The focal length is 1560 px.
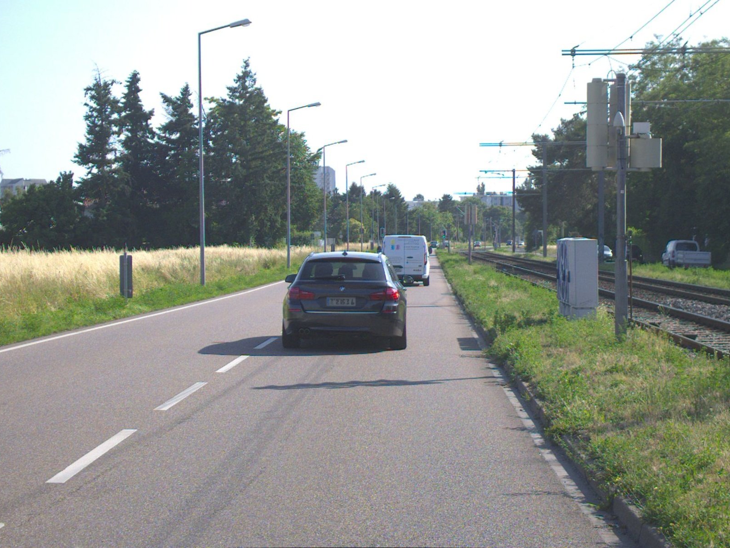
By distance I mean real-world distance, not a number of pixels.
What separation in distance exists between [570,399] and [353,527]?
5748mm

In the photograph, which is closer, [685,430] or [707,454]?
[707,454]

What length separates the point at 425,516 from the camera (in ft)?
29.9

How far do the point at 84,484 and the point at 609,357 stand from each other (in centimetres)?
903

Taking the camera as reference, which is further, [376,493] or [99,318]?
[99,318]

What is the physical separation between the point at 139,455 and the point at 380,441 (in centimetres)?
207

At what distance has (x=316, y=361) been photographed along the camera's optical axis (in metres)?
21.2

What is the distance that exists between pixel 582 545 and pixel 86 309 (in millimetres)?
26403

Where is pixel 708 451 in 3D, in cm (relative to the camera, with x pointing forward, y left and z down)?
(946, -207, 107)

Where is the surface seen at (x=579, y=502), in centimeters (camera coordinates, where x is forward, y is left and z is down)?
(975, -134, 141)

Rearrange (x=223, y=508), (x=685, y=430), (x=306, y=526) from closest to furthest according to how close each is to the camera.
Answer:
1. (x=306, y=526)
2. (x=223, y=508)
3. (x=685, y=430)

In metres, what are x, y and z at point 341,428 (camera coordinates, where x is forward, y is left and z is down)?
(13.52, 0.21, 1.32)

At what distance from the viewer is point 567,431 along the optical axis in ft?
40.2

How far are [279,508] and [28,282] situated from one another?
22984 millimetres

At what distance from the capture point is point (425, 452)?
12.0 meters

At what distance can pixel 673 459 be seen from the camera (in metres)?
9.88

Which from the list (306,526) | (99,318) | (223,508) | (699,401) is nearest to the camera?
(306,526)

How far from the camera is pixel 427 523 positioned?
8874mm

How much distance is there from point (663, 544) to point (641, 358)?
32.7 ft

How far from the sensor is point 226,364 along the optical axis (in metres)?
20.8

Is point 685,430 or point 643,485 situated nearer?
point 643,485

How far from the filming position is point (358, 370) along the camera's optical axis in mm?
20056

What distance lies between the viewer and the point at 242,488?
10.1m
